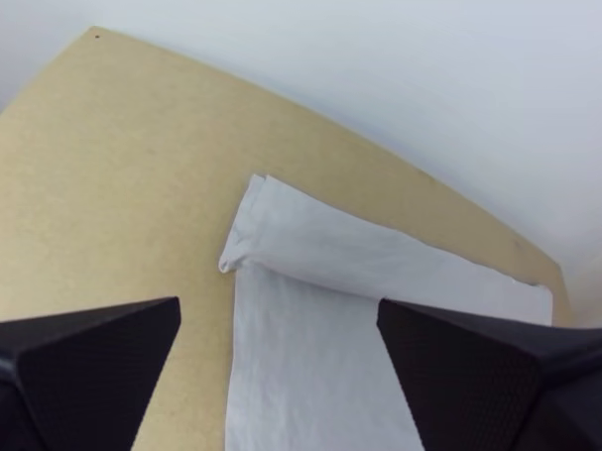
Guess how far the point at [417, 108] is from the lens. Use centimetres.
49.8
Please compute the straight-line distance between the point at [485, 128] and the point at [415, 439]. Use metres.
0.488
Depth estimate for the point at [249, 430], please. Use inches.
9.5
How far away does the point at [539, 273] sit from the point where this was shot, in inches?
26.5
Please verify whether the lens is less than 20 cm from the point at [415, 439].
no
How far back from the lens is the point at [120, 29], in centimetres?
38.6
